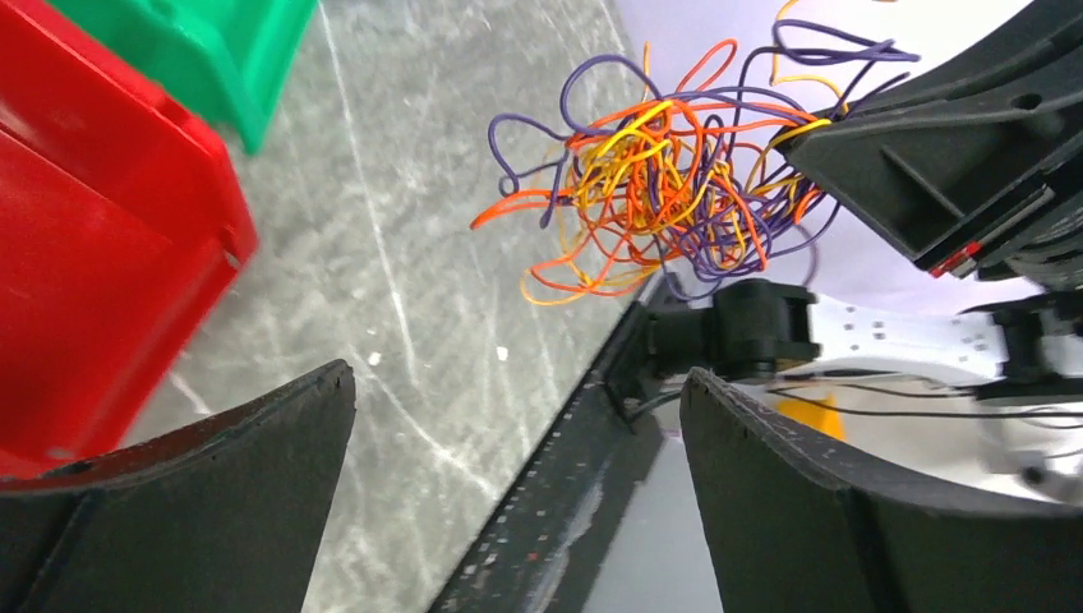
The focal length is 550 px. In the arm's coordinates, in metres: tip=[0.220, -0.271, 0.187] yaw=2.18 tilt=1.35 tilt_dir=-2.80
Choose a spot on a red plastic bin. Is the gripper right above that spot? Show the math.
Red plastic bin: at (125, 220)
Spot straight below the gripper: (244, 423)
Error right in the image ~ -0.065 m
Error up in the image ~ 0.076 m
Image right, in the arm's axes = (cos(yaw), sin(yaw)) = (cos(2.18), sin(2.18)) = (-0.572, 0.820)
Image up, in the arm's axes = (-sin(yaw), cos(yaw)) = (-0.820, -0.572)
Move = error right * image right + error up * image up = -0.065 * (-0.572, 0.820) + 0.076 * (-0.820, -0.572) = (-0.025, -0.097) m
Target = tip + move = (0.220, -0.271) + (-0.025, -0.097) = (0.195, -0.368) m
Distance to move = sqrt((-0.025)**2 + (-0.097)**2) = 0.100 m
Lined up (within 0.02 m)? 0.100 >= 0.02, so no
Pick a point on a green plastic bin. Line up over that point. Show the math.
Green plastic bin: at (212, 47)
Spot straight below the gripper: (244, 423)
Error right in the image ~ -0.067 m
Error up in the image ~ 0.117 m
Image right, in the arm's axes = (cos(yaw), sin(yaw)) = (cos(2.18), sin(2.18)) = (-0.572, 0.820)
Image up, in the arm's axes = (-sin(yaw), cos(yaw)) = (-0.820, -0.572)
Move = error right * image right + error up * image up = -0.067 * (-0.572, 0.820) + 0.117 * (-0.820, -0.572) = (-0.058, -0.122) m
Target = tip + move = (0.220, -0.271) + (-0.058, -0.122) = (0.162, -0.393) m
Distance to move = sqrt((-0.058)**2 + (-0.122)**2) = 0.135 m
Lined up before the move (within 0.02 m)? 0.135 >= 0.02, so no
